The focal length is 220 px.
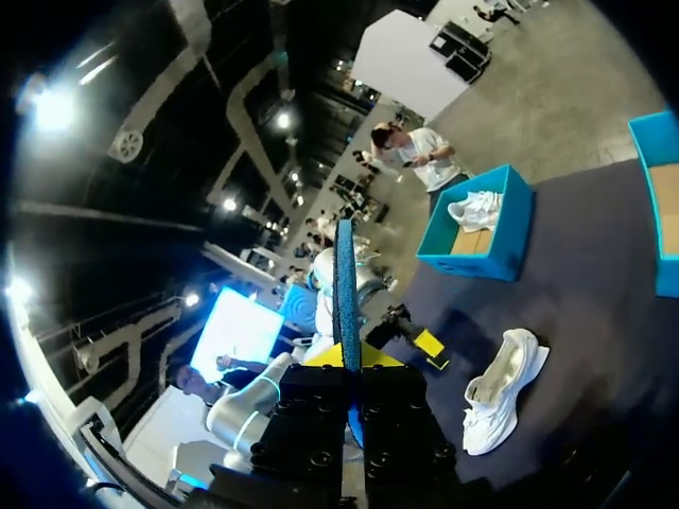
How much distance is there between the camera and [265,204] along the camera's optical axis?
689.7cm

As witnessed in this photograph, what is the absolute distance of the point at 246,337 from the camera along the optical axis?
5.610 ft

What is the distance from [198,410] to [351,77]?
802.8cm

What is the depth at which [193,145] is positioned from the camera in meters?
3.519

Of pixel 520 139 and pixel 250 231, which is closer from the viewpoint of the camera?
pixel 520 139

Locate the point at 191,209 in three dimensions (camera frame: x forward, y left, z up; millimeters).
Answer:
(4544, 4205, 1327)

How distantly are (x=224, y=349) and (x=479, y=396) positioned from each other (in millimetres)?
1932

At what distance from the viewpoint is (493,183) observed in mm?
579

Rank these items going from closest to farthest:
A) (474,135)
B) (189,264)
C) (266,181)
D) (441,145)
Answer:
(441,145) → (474,135) → (189,264) → (266,181)

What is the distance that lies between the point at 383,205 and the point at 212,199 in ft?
15.533

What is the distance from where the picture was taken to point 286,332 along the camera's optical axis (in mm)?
4504

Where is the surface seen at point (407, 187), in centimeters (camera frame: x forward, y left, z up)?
(461.6, -117.3, 161.3)

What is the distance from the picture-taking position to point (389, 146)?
1595mm

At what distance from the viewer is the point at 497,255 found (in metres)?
0.457

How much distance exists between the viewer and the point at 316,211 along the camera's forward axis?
696.9cm

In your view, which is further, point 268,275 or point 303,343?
point 268,275

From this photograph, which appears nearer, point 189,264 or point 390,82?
point 390,82

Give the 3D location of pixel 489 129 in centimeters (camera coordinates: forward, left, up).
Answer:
(223.2, -183.1, 177.4)

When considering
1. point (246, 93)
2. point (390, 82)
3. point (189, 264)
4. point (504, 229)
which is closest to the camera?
point (504, 229)

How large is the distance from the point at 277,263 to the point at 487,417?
7040mm

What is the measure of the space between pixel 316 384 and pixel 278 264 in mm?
7126

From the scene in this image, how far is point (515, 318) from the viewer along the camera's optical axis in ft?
1.418

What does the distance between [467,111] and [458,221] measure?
13.225 feet
